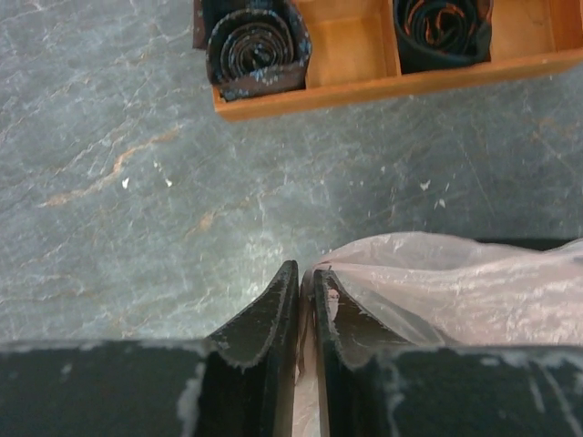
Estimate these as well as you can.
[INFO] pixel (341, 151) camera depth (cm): 40.5
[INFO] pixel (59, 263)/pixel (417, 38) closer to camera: pixel (417, 38)
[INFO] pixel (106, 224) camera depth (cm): 43.1
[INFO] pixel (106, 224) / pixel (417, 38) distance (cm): 36.6
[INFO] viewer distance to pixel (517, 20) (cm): 38.1
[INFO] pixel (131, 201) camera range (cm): 42.8
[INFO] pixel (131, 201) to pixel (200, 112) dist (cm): 12.0
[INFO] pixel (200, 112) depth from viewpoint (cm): 41.8
